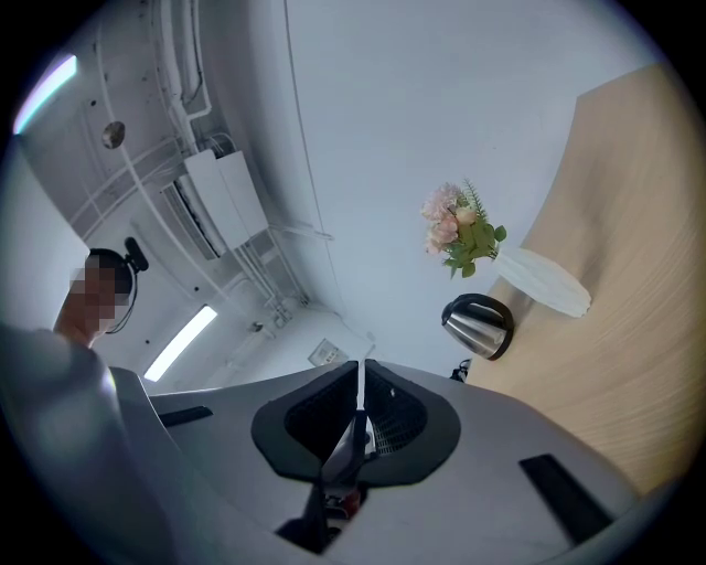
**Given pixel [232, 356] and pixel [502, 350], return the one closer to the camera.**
Pixel [502, 350] is nearer.

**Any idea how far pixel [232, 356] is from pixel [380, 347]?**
Around 2.38 meters.

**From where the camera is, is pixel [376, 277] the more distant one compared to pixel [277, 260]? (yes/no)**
no

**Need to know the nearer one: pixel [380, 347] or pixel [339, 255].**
Pixel [339, 255].

